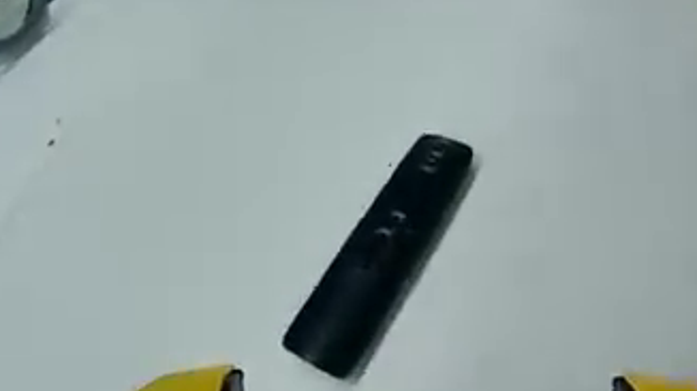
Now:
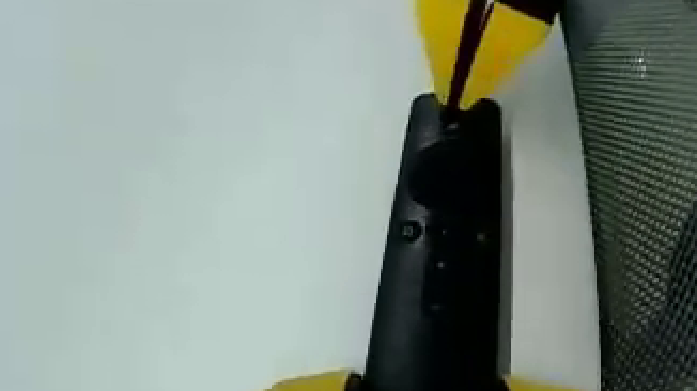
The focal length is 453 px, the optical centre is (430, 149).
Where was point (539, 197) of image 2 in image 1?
out of view
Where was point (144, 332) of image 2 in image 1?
[456, 350]
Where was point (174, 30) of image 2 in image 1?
[431, 92]
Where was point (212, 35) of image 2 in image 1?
[470, 102]
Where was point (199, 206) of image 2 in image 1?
[495, 255]
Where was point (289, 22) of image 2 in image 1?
[537, 98]
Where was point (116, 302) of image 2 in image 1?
[427, 328]
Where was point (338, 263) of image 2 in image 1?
[604, 302]
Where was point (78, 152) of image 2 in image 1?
[362, 199]
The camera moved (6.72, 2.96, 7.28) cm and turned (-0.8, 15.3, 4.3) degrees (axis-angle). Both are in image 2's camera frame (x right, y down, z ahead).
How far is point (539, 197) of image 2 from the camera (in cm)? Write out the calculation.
In image 1: out of view, so can't triangulate
Depth by eye ≈ 17.4 cm
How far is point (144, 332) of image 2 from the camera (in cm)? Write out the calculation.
In image 1: (456, 350)
Lens distortion: too large to triangulate
Depth by eye ≈ 12.8 cm
